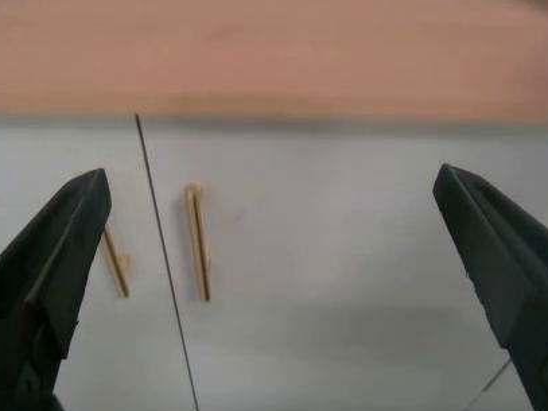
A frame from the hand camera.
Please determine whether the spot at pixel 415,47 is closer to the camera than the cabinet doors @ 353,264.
yes
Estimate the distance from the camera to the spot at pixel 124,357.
approximately 0.597 m
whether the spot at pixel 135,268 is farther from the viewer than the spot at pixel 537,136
yes
